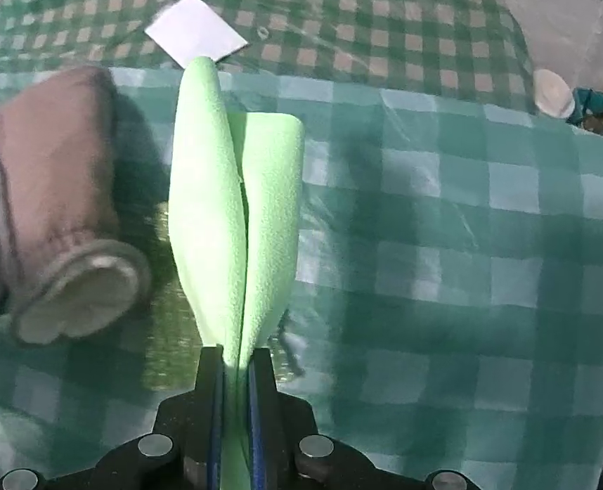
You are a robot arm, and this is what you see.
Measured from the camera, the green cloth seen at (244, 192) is 5 inches away.
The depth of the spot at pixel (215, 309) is 4 inches.
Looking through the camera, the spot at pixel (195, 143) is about 5 inches away.
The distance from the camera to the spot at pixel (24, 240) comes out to 7 inches.
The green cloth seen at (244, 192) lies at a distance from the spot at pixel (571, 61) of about 41 inches.
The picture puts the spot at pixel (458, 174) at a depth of 10 inches.
